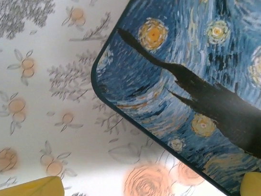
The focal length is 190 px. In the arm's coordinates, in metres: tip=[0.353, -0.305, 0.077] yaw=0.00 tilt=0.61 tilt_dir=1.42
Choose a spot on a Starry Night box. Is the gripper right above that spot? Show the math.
Starry Night box: pixel (211, 81)
Going straight down, the gripper lands at: (145, 167)
Offset right in the image ~ 0.031 m
Offset up in the image ~ 0.052 m
Image right, in the arm's axes = (cos(yaw), sin(yaw)) = (cos(0.00), sin(0.00)) = (1.000, 0.000)
Image up, in the arm's axes = (-sin(yaw), cos(yaw)) = (0.000, 1.000)
Move = offset right * image right + offset up * image up = 0.031 * (1.000, 0.000) + 0.052 * (0.000, 1.000) = (0.031, 0.052) m
Goal = tip + move = (0.353, -0.305) + (0.031, 0.052) = (0.384, -0.253) m
Length of the move = sqrt(0.031**2 + 0.052**2) = 0.061 m
Lined up (within 0.02 m)? 0.061 >= 0.02, so no
